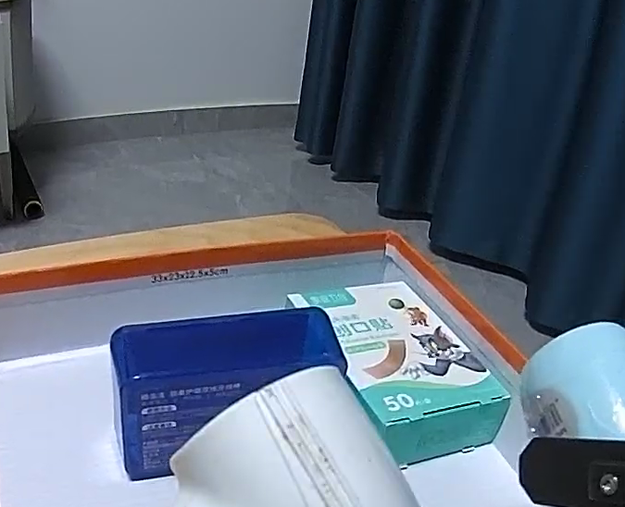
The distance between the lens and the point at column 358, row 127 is 1.53 m.
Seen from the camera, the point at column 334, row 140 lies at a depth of 1.65 m.
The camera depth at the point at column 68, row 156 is 1.55 m.
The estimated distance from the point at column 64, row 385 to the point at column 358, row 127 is 1.29 m.
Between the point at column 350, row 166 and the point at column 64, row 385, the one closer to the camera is the point at column 64, row 385.
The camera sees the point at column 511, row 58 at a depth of 1.13 m.
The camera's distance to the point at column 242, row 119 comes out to 1.79 m.
